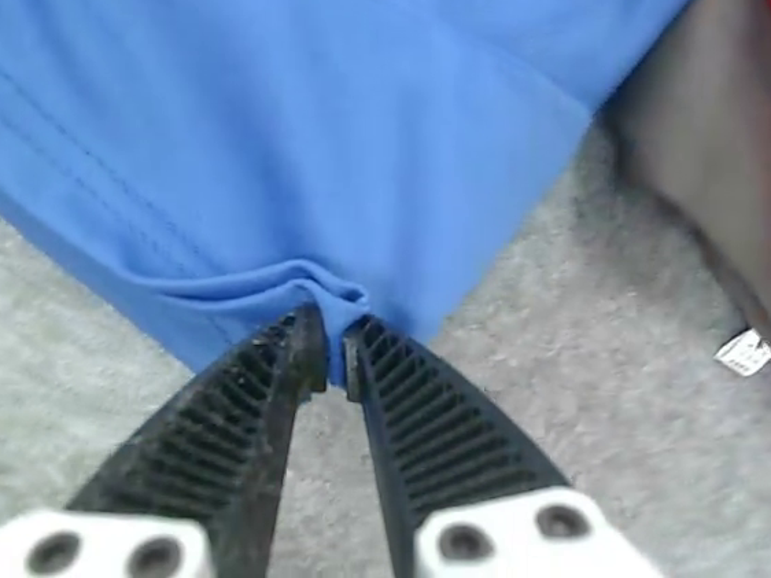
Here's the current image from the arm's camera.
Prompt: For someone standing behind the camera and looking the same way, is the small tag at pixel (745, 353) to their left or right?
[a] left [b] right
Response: b

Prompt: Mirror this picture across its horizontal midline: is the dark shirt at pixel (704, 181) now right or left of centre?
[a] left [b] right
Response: b

